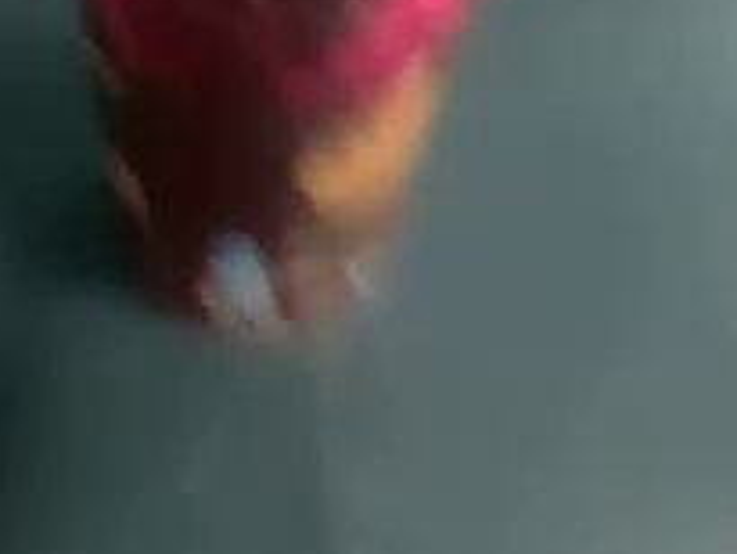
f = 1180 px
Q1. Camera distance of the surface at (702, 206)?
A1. around 0.31 m

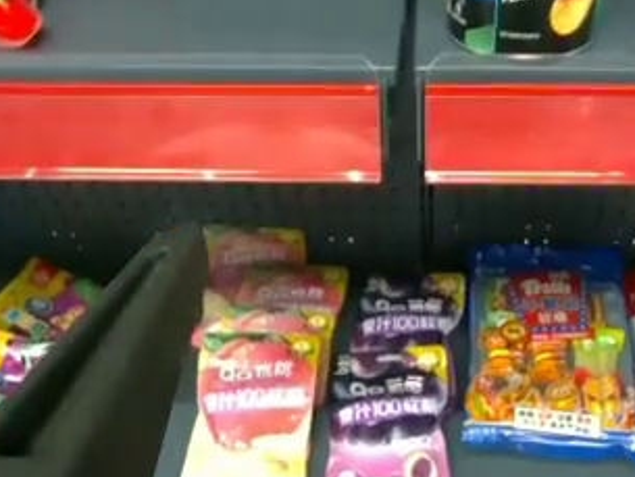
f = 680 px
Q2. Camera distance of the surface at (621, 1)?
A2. around 0.31 m

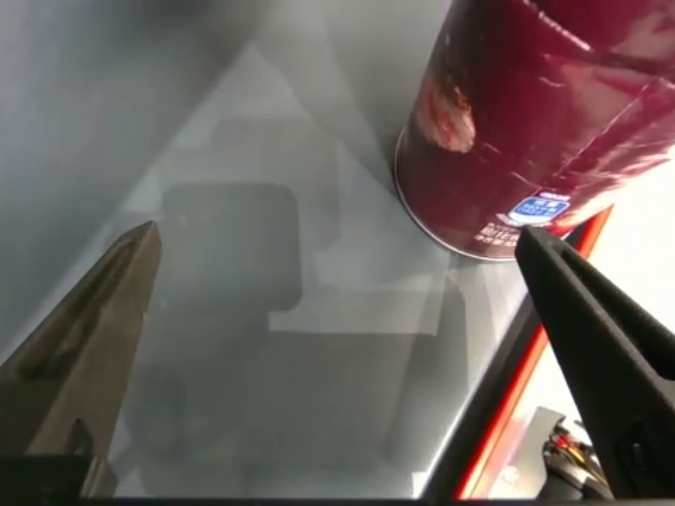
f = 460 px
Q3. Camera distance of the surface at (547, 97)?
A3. around 0.09 m

